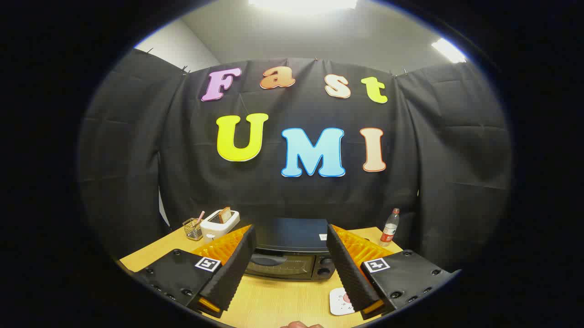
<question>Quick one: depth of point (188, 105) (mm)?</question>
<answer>723 mm.</answer>
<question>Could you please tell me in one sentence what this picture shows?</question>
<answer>It is a fisheye view past two gripper fingers towards a table with a small oven on it, in front of a black curtain with colourful letters.</answer>
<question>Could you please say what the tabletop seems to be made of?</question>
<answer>It seems to be made of light-coloured wood.</answer>
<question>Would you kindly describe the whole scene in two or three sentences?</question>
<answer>Two black and orange gripper fingers with square markers reach in over a light wooden table, with a dark toaster oven between them. A bottle with a red label stands on the right, while a white container and a small dark holder sit on the left. Behind the table, a black curtain carries large colourful letters reading "Fast UMI".</answer>
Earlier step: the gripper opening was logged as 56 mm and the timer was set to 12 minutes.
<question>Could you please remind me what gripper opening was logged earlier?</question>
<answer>56 mm</answer>
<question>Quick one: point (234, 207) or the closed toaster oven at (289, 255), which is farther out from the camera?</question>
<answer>Point (234, 207).</answer>
